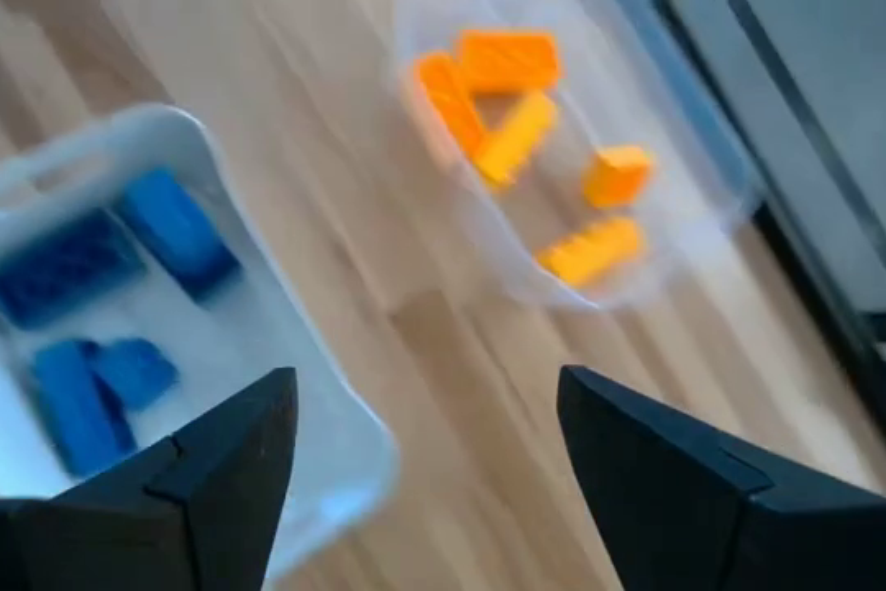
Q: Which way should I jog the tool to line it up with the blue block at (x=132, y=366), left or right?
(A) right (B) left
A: B
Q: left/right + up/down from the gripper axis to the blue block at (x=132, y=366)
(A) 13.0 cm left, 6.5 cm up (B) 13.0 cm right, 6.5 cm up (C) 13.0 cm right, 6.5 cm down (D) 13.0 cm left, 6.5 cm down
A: D
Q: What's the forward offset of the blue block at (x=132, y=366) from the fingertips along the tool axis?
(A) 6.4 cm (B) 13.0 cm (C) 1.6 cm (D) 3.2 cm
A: B
